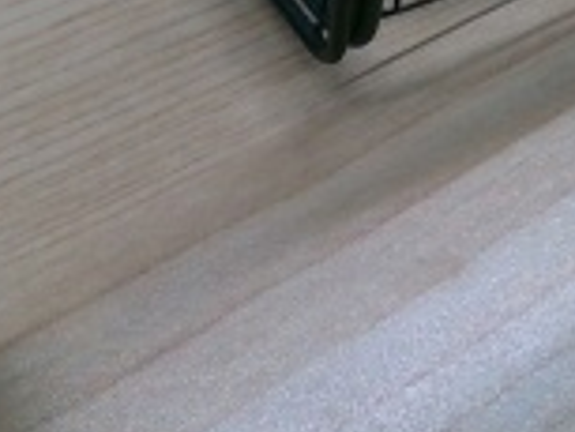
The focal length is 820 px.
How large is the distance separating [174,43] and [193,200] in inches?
1.13

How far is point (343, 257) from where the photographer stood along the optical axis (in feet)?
0.359

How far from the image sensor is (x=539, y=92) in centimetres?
12.4

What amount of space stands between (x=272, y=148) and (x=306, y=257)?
0.71 inches

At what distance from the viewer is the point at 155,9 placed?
131 millimetres

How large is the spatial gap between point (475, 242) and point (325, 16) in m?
0.037

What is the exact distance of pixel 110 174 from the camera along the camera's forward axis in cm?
11.5

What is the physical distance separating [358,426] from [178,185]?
4.2 cm

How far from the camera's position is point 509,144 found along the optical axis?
4.68 inches

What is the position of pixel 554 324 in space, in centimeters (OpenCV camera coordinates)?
(3.4, 1.4, 10.5)

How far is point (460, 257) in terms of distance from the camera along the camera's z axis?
0.110m

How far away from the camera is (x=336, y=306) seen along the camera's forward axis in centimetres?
10.6

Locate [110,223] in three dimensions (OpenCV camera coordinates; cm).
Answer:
(-2.4, 0.1, 11.1)

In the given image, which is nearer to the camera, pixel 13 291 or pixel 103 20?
pixel 13 291

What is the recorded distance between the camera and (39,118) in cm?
12.0

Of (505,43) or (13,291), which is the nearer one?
(13,291)

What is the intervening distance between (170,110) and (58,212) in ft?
0.074

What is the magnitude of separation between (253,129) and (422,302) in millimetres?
35

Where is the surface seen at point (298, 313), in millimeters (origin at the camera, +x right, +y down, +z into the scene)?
(1, 13, 105)

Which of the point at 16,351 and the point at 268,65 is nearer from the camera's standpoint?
the point at 16,351

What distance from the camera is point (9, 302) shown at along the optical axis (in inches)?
4.14
